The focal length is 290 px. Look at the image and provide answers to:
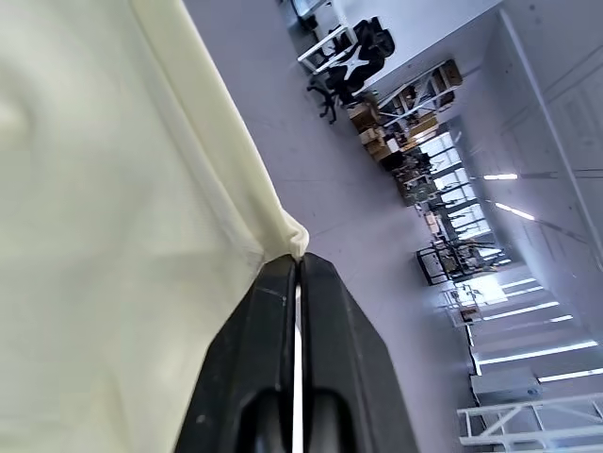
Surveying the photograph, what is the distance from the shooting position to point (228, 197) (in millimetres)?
96

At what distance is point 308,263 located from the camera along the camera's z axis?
0.081 meters

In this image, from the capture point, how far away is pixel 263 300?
0.068 metres

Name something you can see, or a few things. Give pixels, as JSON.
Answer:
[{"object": "fabric", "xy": [114, 237]}]

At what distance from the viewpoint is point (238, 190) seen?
0.305 feet

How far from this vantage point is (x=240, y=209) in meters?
0.094
